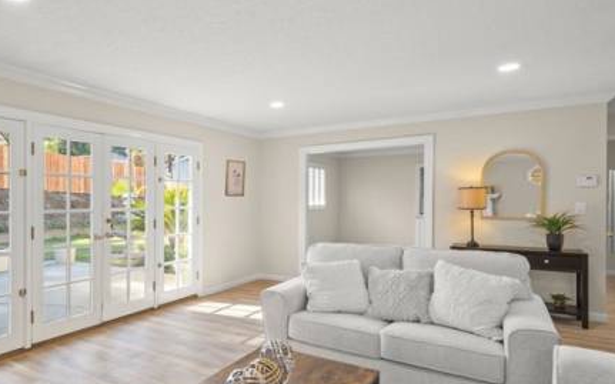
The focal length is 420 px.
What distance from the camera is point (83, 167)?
11.6 feet

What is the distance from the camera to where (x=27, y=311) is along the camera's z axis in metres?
2.95

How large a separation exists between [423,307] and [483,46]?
1834 mm

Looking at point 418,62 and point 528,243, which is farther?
point 528,243

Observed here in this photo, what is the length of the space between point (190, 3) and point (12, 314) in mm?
2708

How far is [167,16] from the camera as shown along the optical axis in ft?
7.63

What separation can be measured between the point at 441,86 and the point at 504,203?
1785 mm

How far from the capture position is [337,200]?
8.90 meters

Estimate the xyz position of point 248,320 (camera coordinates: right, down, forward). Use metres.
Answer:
(-0.65, 1.34, 4.24)

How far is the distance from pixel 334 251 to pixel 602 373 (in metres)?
1.73

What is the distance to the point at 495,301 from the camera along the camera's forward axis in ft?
9.10

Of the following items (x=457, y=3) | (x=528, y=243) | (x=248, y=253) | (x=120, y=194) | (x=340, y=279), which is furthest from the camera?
(x=248, y=253)

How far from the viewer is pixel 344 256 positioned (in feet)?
11.1

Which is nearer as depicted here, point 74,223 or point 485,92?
point 74,223

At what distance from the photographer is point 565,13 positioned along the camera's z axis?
280 centimetres

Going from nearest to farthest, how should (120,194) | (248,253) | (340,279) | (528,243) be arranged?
(340,279) → (120,194) → (528,243) → (248,253)

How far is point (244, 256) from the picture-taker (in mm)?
6132

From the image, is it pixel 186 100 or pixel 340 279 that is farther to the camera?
pixel 186 100

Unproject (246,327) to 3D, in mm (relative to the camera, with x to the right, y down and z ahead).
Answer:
(-641, 1333, 3992)

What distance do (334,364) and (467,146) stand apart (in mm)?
3890

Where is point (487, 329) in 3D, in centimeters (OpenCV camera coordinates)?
(97, 80, 268)

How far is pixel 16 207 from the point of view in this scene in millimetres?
2878

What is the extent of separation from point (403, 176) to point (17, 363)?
279 inches
